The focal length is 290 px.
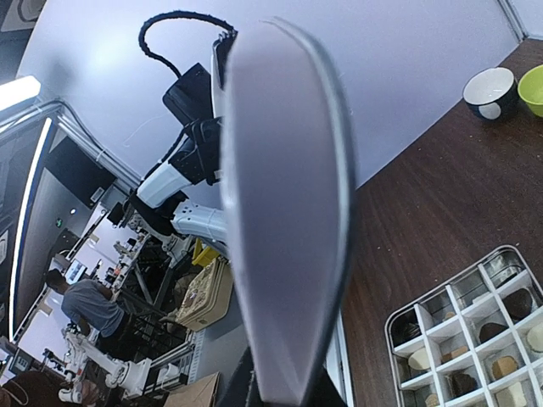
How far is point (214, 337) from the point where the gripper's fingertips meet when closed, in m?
0.712

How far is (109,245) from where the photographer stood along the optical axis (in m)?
3.465

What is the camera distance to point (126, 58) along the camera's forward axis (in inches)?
21.81

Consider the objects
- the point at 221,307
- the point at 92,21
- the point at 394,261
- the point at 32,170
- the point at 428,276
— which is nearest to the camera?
the point at 428,276

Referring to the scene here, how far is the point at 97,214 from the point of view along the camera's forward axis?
372.7 cm

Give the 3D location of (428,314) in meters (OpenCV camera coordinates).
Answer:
(0.184, 0.136, 0.296)

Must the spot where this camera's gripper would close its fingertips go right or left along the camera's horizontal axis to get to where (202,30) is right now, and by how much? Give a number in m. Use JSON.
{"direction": "left", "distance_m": 0.158}

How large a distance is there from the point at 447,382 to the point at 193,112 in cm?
41.5

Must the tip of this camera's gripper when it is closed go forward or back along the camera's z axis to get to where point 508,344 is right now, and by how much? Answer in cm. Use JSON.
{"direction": "forward", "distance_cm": 10.5}

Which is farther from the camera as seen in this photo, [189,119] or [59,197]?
[59,197]

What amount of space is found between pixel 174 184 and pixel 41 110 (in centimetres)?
49.0

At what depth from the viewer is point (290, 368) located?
56 mm

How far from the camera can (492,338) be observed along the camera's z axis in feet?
0.662

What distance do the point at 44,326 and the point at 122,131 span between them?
3.098 m

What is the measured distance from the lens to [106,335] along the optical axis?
2.149 m

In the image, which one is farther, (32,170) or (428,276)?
(32,170)

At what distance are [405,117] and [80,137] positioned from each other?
2.753 ft

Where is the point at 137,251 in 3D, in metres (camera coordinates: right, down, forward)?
(-1.803, 0.658, 3.450)

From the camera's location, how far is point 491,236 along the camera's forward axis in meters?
0.316

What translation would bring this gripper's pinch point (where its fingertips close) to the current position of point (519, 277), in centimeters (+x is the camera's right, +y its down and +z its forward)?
(24.8, 2.4, 12.2)

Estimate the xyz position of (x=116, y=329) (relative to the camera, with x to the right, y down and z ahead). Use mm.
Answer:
(-1473, 1189, 2213)

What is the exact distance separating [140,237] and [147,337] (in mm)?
1740

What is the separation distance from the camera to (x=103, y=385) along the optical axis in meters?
0.760

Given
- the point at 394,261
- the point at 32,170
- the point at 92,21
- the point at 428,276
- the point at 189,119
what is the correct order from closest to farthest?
the point at 189,119 < the point at 428,276 < the point at 394,261 < the point at 92,21 < the point at 32,170

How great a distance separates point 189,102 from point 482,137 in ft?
1.607

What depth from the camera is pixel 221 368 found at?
59.2 cm

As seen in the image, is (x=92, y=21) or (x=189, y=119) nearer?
(x=189, y=119)
